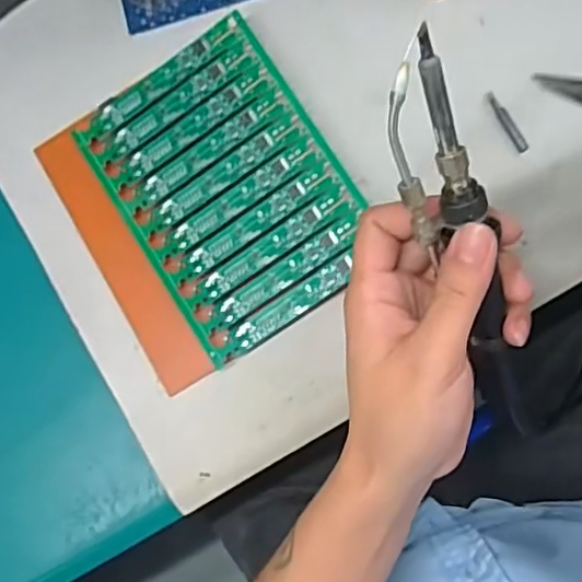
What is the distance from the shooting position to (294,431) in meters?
0.381

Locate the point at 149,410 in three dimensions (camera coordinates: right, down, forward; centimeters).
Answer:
(-7.9, 7.0, 39.2)

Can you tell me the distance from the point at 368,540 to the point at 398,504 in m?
0.024

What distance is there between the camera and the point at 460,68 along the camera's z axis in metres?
0.375

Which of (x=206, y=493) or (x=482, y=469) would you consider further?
(x=482, y=469)

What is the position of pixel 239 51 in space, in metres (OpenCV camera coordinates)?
(-0.027, -0.135, 0.387)

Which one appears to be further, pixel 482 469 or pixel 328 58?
pixel 482 469

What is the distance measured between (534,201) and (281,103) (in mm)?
151

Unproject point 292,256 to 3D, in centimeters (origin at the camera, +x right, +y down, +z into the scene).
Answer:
(0.3, -1.9, 37.3)

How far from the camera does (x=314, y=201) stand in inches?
14.64

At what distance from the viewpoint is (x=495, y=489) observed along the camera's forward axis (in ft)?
1.725

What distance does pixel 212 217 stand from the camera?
386 millimetres

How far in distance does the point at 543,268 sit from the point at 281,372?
0.157 m

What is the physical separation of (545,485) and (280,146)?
0.347 m

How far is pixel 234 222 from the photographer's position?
384 mm

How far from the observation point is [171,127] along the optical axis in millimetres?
394

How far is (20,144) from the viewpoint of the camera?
0.426m

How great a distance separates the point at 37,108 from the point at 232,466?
0.806 feet

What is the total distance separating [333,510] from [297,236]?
0.484 ft

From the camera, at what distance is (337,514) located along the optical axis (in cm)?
31.0
